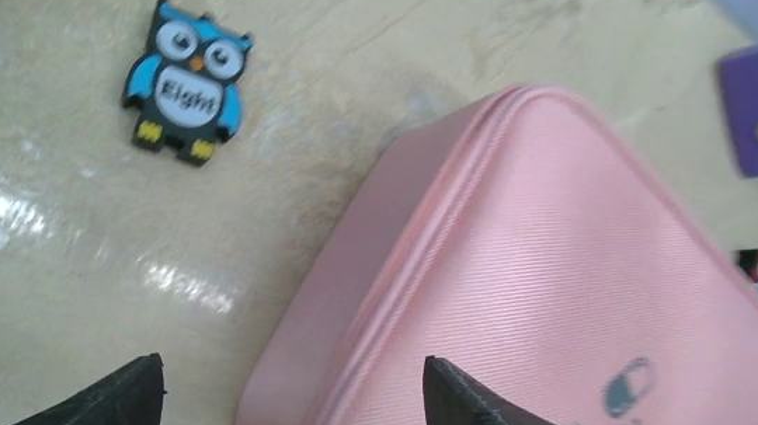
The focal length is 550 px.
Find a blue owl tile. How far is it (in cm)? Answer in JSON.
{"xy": [183, 82], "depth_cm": 25.4}
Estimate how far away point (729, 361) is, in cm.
28.9
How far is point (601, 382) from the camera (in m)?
0.244
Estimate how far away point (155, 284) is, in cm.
26.3
